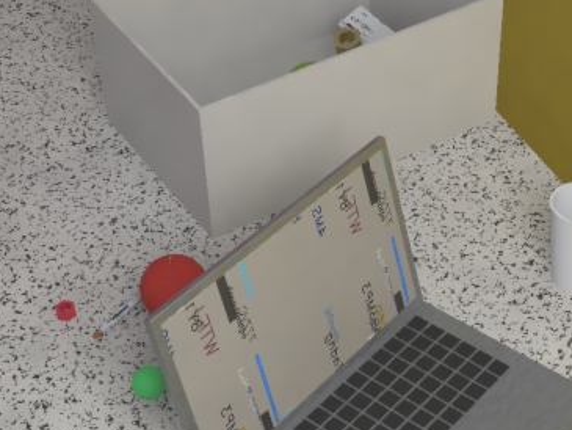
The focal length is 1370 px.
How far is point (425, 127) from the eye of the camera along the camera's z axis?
5.091ft

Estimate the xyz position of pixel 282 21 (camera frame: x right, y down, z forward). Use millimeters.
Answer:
(-4, -239, 1696)

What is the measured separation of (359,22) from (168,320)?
26.59 inches

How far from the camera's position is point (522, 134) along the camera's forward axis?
7.698 feet

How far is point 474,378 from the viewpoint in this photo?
1.284 meters

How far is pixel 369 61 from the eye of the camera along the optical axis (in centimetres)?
144.5

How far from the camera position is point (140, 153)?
1.576 metres

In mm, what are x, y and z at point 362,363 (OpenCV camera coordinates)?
(73, 142, 1305)

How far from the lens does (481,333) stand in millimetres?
1328

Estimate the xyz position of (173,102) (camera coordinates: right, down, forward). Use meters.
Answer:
(-0.116, -0.115, 1.414)

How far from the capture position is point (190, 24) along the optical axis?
1622 millimetres

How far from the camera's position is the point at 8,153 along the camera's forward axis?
159.7 cm

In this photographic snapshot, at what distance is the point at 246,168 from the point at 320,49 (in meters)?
0.342

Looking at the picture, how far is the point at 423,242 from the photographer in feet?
4.755
